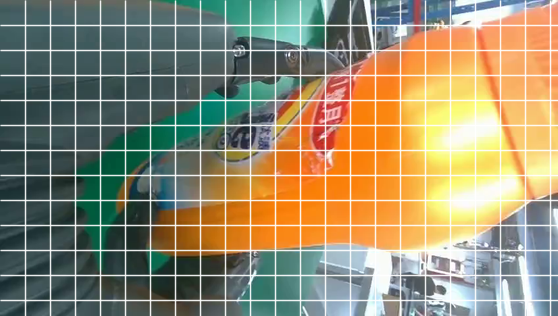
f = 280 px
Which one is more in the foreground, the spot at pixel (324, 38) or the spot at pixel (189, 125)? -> the spot at pixel (189, 125)
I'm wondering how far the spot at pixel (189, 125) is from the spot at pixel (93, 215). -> 0.150 meters
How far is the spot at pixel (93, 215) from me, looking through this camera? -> 0.262 meters
